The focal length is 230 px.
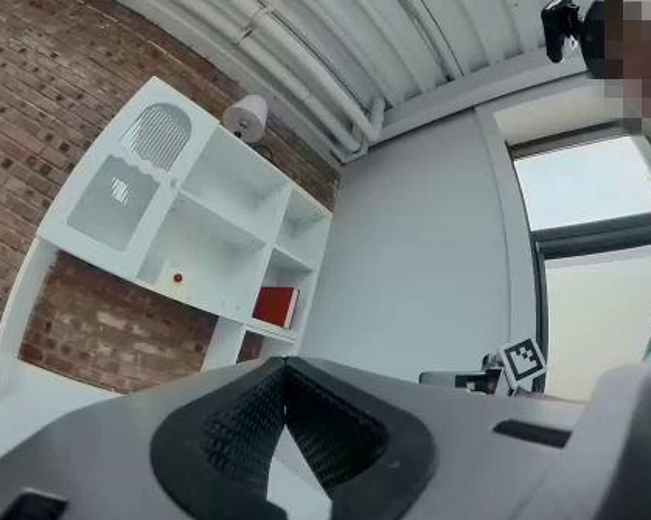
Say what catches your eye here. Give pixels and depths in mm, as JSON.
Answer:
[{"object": "book", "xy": [275, 308], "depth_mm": 987}]

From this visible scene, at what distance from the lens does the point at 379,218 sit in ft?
4.763

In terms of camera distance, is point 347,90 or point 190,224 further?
point 347,90

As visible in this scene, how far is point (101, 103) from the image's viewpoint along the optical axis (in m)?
0.614

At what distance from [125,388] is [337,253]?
4.449 ft

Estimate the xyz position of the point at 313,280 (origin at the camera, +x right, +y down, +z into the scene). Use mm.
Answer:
(-56, 94, 1080)

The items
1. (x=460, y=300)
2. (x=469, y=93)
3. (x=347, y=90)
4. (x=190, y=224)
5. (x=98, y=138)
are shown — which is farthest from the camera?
(x=347, y=90)

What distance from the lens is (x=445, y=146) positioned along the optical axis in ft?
4.401

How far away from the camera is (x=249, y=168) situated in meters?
0.957

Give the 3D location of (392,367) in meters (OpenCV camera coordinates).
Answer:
(0.315, 0.489, 1.040)

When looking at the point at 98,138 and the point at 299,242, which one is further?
the point at 299,242

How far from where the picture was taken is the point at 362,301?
1288mm

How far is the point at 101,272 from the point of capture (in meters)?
0.644

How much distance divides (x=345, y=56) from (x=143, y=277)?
177.0 centimetres

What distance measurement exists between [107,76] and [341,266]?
1651 millimetres

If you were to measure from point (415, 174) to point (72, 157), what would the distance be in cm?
178.3

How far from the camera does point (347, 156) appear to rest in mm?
1620

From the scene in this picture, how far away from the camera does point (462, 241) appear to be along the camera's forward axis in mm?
1081
